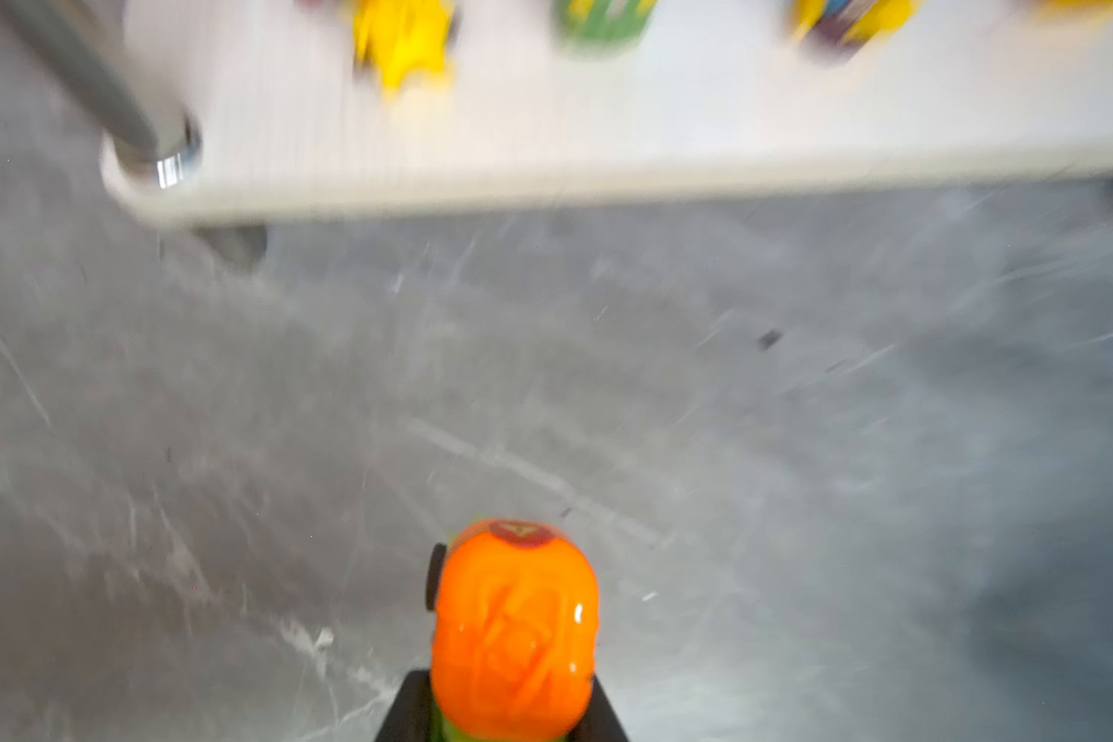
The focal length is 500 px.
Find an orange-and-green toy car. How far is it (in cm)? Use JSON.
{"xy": [500, 720], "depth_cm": 7.4}
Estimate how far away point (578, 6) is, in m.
0.177
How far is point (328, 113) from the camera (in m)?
0.193
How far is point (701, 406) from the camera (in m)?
0.234
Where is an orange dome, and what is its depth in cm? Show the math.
Pixel: (515, 636)
Edges: (436, 626), (595, 637)
Apparent size = √((595 − 436)² + (637 − 626)²) = 159 px
Actual size ≈ 2.4 cm
Depth = focal length × actual size ÷ apparent size = 500 × 2.4 ÷ 159 = 7.5 cm
